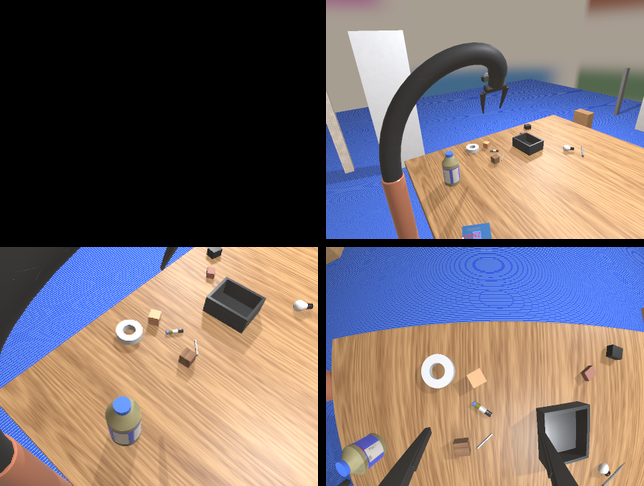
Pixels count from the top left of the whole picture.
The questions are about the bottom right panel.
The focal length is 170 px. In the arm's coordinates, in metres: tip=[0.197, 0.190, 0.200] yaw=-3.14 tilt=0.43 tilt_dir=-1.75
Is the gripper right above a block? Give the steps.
Block: pixel (476, 378)
Going straight down, the gripper lands at: (483, 398)
Offset right in the picture: about -0.013 m
Offset up in the picture: about 0.040 m
Picture right, in the arm's axes = (cos(yaw), sin(yaw)) = (cos(-3.14), sin(-3.14)) = (-1.000, -0.002)
Picture up, in the arm's axes = (-sin(yaw), cos(yaw)) = (0.002, -1.000)
Move = offset right * picture right + offset up * picture up = -0.013 * (-1.000, -0.002) + 0.040 * (0.002, -1.000) = (0.013, -0.040) m
New position = tip + move = (0.197, 0.190) + (0.013, -0.040) = (0.210, 0.150) m
Distance to move = sqrt(0.013^2 + (-0.040)^2) = 0.042 m
Lined up (within 0.02 m)? 0.042 >= 0.02, so no
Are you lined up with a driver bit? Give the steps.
Driver bit: pixel (485, 440)
Going straight down, the gripper lands at: (483, 398)
Offset right in the picture: about 0.005 m
Offset up in the picture: about -0.091 m
Picture right, in the arm's axes = (cos(yaw), sin(yaw)) = (cos(-3.14), sin(-3.14)) = (-1.000, -0.002)
Picture up, in the arm's axes = (-sin(yaw), cos(yaw)) = (0.002, -1.000)
Move = offset right * picture right + offset up * picture up = 0.005 * (-1.000, -0.002) + (-0.091) * (0.002, -1.000) = (-0.005, 0.091) m
New position = tip + move = (0.197, 0.190) + (-0.005, 0.091) = (0.192, 0.281) m
Distance to move = sqrt((-0.005)^2 + 0.091^2) = 0.091 m
Lined up (within 0.02 m)? 0.091 >= 0.02, so no
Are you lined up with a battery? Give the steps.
Battery: pixel (481, 409)
Going straight down, the gripper lands at: (483, 398)
Offset right in the picture: about -0.003 m
Offset up in the picture: about -0.021 m
Picture right, in the arm's axes = (cos(yaw), sin(yaw)) = (cos(-3.14), sin(-3.14)) = (-1.000, -0.002)
Picture up, in the arm's axes = (-sin(yaw), cos(yaw)) = (0.002, -1.000)
Move = offset right * picture right + offset up * picture up = -0.003 * (-1.000, -0.002) + (-0.021) * (0.002, -1.000) = (0.003, 0.021) m
New position = tip + move = (0.197, 0.190) + (0.003, 0.021) = (0.200, 0.211) m
Distance to move = sqrt(0.003^2 + 0.021^2) = 0.021 m
Lined up (within 0.02 m)? 0.021 >= 0.02, so no
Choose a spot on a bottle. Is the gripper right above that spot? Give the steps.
Bottle: pixel (361, 455)
Going straight down, the gripper lands at: (483, 398)
Offset right in the picture: about -0.238 m
Offset up in the picture: about -0.115 m
Picture right, in the arm's axes = (cos(yaw), sin(yaw)) = (cos(-3.14), sin(-3.14)) = (-1.000, -0.002)
Picture up, in the arm's axes = (-sin(yaw), cos(yaw)) = (0.002, -1.000)
Move = offset right * picture right + offset up * picture up = -0.238 * (-1.000, -0.002) + (-0.115) * (0.002, -1.000) = (0.238, 0.115) m
New position = tip + move = (0.197, 0.190) + (0.238, 0.115) = (0.435, 0.305) m
Distance to move = sqrt(0.238^2 + 0.115^2) = 0.264 m
Lined up (within 0.02 m)? 0.264 >= 0.02, so no
